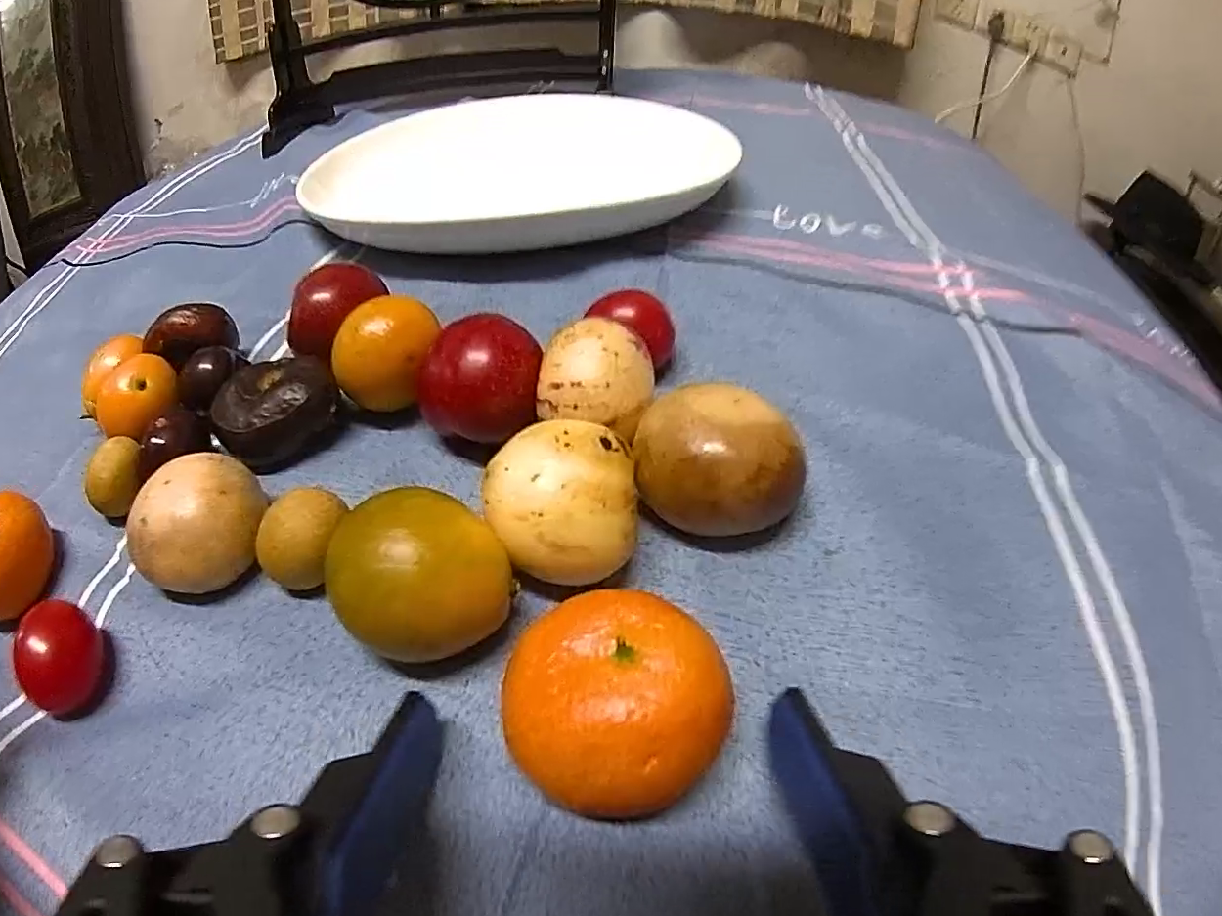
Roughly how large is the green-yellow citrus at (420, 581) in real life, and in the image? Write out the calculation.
Real span ≈ 3.9 cm
Endpoints: (365, 498), (467, 651)
Span in the image = √((467 - 365)² + (651 - 498)²) = 184 px
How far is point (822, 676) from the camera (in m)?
0.132
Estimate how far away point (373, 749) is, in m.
0.092
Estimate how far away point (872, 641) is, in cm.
13.7
